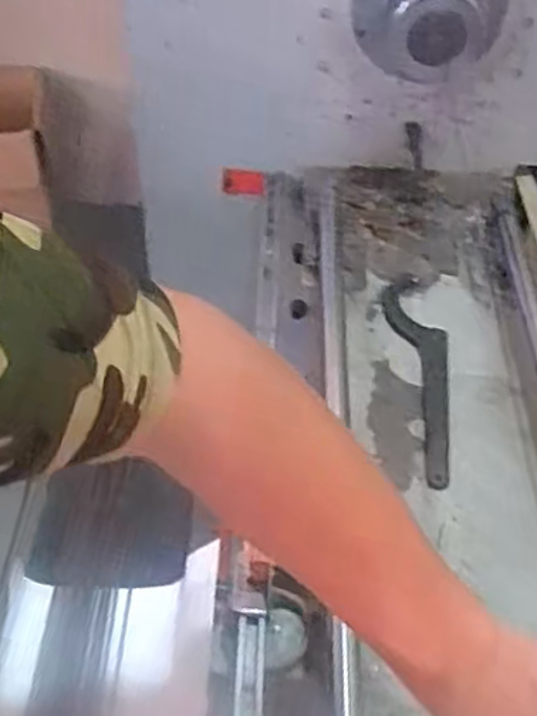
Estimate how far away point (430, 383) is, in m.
1.000
